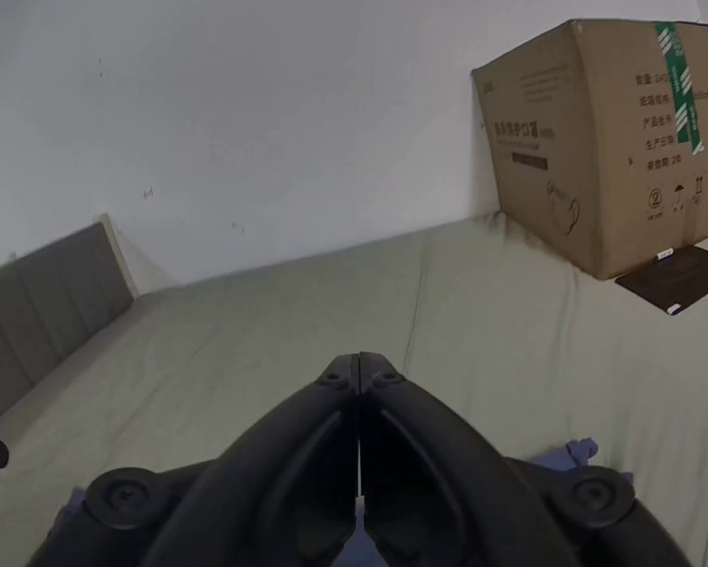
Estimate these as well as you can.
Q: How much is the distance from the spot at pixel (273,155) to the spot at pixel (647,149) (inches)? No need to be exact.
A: 41in
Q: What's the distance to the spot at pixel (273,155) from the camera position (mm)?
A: 1046mm
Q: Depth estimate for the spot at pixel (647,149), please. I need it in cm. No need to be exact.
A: 43cm
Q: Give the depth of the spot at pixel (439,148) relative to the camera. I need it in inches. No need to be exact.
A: 40in
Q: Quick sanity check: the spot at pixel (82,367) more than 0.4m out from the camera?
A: Yep
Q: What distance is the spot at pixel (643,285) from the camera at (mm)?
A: 478mm
